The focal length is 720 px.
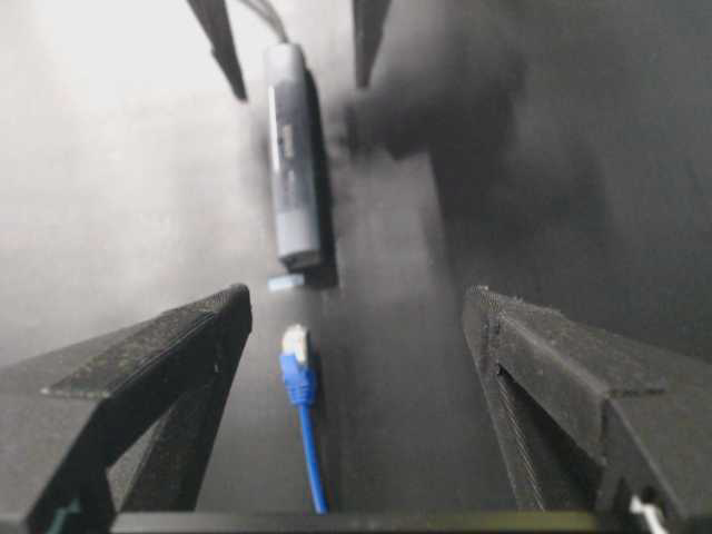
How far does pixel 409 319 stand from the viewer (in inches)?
13.43

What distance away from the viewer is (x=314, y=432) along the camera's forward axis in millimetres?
326

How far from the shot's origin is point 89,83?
0.420 metres

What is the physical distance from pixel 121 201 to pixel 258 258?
85mm

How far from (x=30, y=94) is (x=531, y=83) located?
0.286m

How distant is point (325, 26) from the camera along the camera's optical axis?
1.369ft

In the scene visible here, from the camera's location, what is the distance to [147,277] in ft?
1.200

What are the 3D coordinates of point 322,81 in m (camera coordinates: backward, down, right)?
(-0.402, -0.109, -0.016)

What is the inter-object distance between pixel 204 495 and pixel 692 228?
0.846 feet

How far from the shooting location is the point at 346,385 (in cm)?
33.3

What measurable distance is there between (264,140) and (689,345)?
0.233 m

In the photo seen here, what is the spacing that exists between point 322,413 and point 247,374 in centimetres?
4.1

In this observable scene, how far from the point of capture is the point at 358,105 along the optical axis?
39.2cm

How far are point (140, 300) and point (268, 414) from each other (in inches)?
3.52

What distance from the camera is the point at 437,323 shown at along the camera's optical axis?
0.339m

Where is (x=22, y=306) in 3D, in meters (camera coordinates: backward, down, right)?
(-0.368, 0.015, -0.167)

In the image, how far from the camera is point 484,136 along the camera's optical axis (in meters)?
0.375

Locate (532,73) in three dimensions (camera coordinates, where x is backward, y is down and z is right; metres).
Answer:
(-0.387, -0.109, 0.097)
